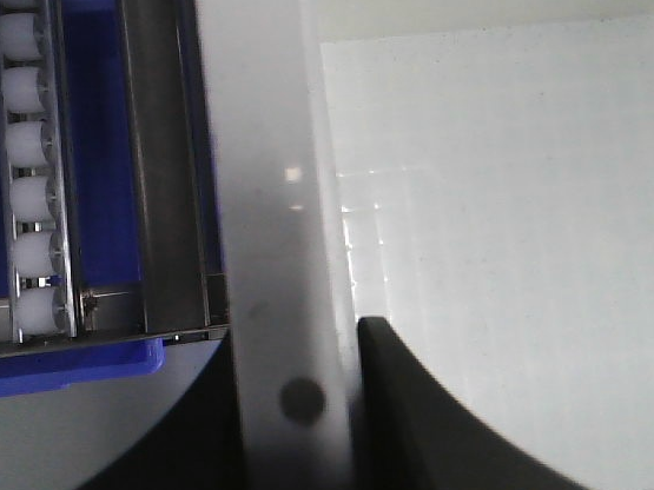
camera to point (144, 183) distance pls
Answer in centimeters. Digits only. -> 34.8
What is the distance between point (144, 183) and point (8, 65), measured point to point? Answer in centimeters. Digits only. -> 12.0
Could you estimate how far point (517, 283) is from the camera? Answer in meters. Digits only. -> 0.312
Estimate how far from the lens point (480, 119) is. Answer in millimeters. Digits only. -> 311
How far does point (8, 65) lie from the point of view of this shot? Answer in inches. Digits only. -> 14.1
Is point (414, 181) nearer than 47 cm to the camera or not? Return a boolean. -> True
